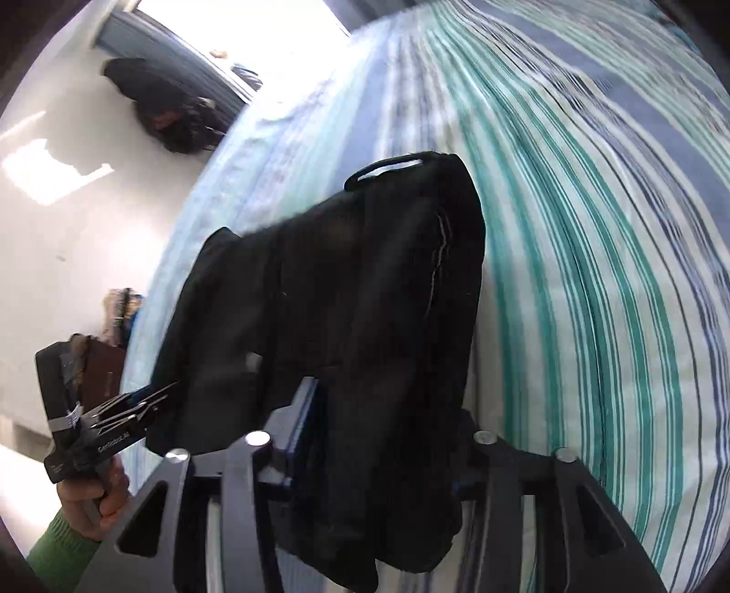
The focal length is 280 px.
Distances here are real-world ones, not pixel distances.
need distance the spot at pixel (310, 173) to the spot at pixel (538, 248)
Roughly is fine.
10 inches

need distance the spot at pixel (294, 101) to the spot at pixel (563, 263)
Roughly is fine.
28 inches

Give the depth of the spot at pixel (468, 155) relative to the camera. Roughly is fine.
7 inches

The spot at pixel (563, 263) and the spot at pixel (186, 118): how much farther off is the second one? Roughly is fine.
50 inches

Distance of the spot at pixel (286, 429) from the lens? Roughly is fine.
3 inches

